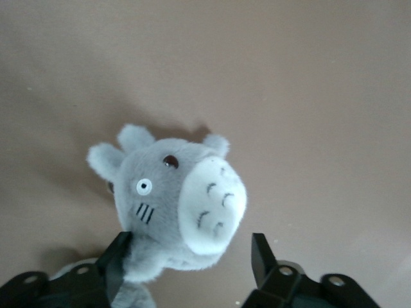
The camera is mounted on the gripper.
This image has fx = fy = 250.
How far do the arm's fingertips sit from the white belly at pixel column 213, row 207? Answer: approx 1.6 inches
